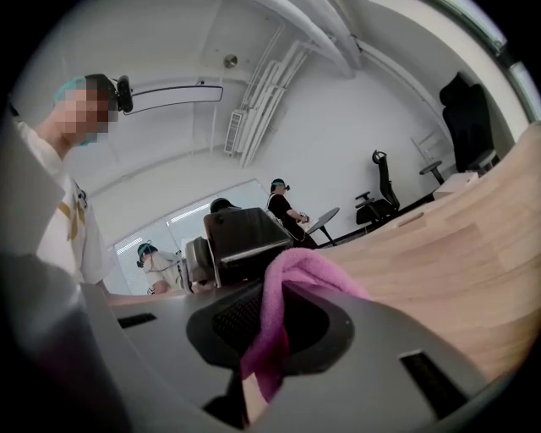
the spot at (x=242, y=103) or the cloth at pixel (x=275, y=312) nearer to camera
the cloth at pixel (x=275, y=312)
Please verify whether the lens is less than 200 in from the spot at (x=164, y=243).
yes
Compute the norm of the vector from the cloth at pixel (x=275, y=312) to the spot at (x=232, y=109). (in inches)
120.2 in
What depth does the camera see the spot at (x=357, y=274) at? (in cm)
33.3 cm
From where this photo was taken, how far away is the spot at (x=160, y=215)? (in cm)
184.9 cm
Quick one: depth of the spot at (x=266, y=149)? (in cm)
277.6 cm
